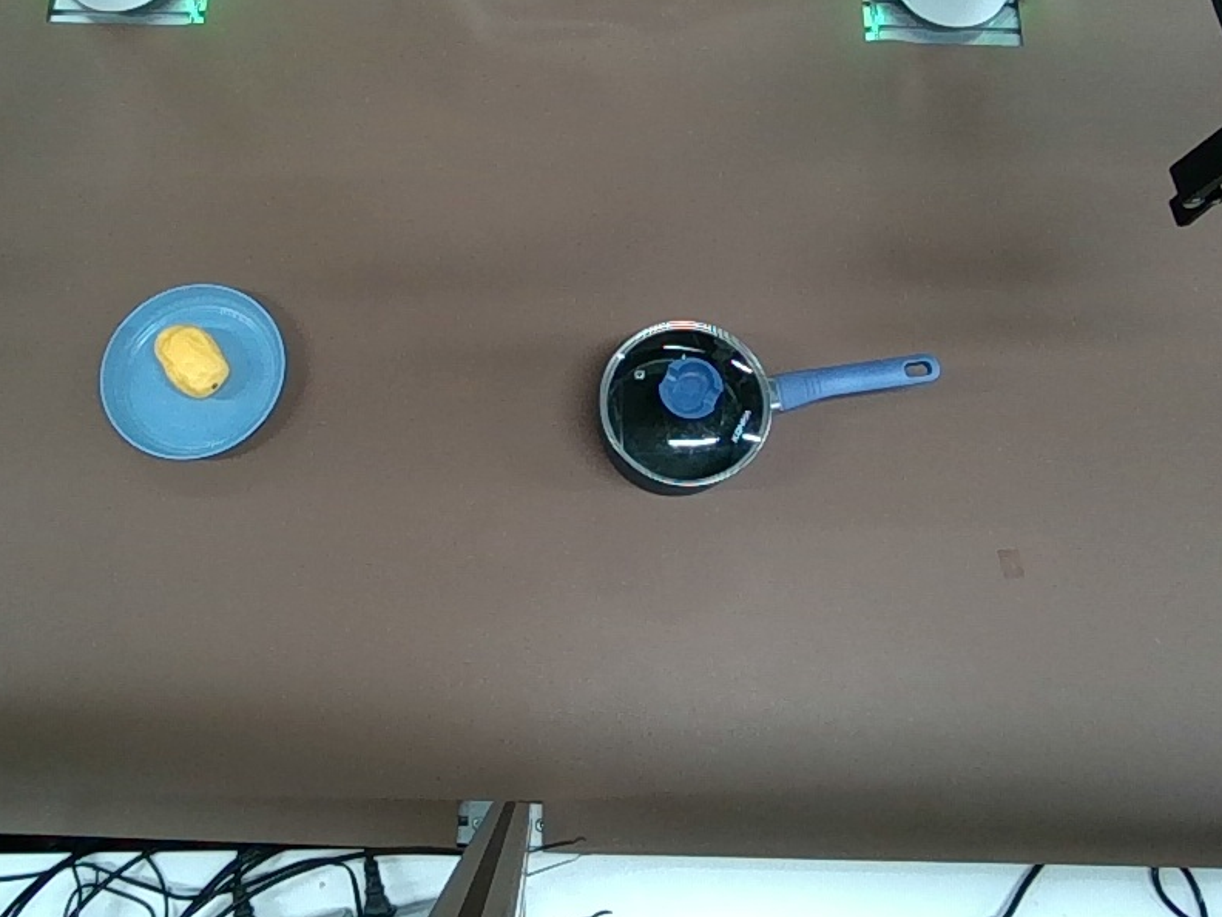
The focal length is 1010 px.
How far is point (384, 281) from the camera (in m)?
1.144
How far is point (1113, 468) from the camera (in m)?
1.073
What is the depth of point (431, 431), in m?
1.086
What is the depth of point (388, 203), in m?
1.173
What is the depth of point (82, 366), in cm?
110.4
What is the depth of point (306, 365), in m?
1.108
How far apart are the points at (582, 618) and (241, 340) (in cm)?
47.8
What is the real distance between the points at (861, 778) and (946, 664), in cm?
14.4
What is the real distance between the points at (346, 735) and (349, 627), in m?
0.103
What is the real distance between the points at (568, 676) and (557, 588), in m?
0.087
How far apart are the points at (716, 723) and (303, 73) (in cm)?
87.9
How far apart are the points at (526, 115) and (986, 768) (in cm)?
85.7
